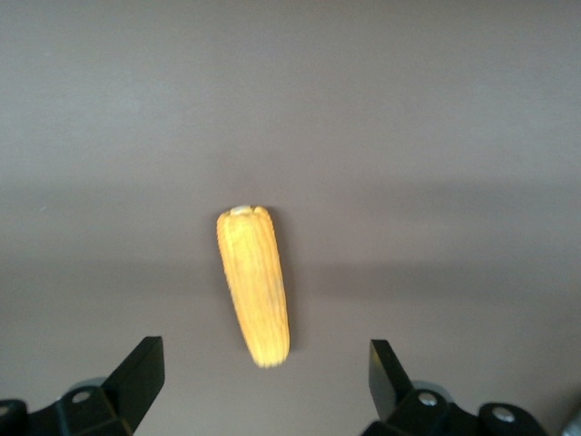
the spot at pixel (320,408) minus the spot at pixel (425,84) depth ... 7.7 centimeters
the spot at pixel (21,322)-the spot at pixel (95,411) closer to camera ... the spot at pixel (95,411)
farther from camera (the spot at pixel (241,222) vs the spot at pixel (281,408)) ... the spot at pixel (281,408)
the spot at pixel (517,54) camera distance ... 29.9 centimeters
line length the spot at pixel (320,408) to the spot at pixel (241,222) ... 23.4 centimeters
